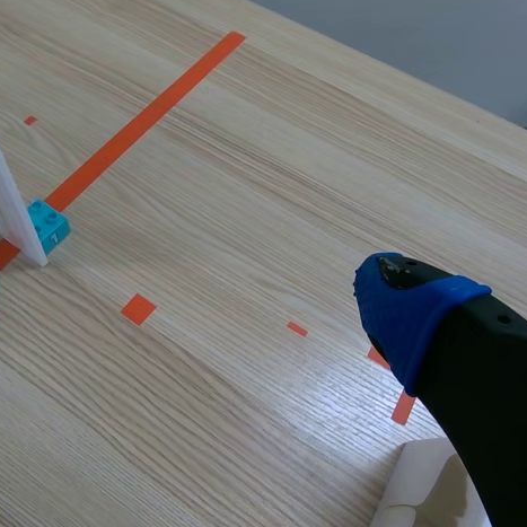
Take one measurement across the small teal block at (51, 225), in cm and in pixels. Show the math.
Real size: about 3.6 cm
Edge pixels: (41, 201), (59, 243)
Apparent size = sqrt((59 - 41)^2 + (243 - 201)^2) = 46 px
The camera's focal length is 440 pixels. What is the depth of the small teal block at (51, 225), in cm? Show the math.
Depth = focal length * real size / apparent size = 440 * 3.6 / 46 = 34.4 cm
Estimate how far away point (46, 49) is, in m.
0.46
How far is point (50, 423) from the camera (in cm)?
28.7
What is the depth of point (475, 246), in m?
0.38
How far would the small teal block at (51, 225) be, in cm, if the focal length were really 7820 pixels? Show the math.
Depth = focal length * real size / apparent size = 7820 * 3.6 / 46 = 612.0 cm
